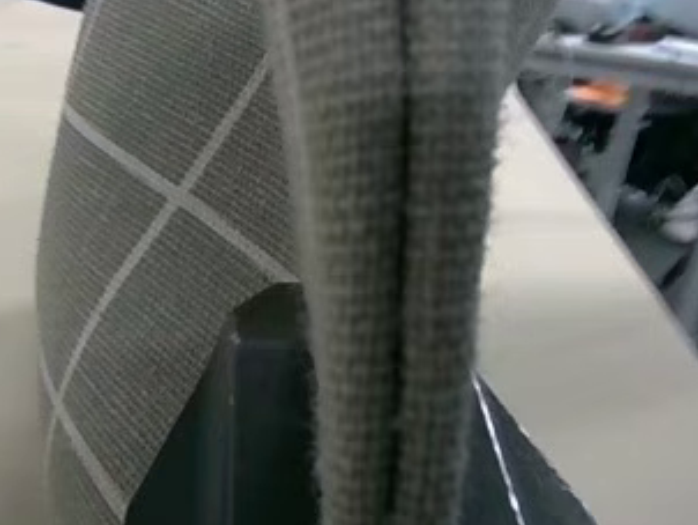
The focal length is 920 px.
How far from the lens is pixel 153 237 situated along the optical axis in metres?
0.116

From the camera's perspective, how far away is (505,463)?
2.77 inches

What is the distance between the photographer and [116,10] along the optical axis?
131mm

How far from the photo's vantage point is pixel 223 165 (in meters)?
0.110

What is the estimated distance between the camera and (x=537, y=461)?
0.074 m

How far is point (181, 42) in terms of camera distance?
0.388 feet

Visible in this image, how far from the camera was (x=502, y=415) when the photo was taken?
7.5 cm

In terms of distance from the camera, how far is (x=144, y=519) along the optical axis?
0.067m

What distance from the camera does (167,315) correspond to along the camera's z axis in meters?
0.111
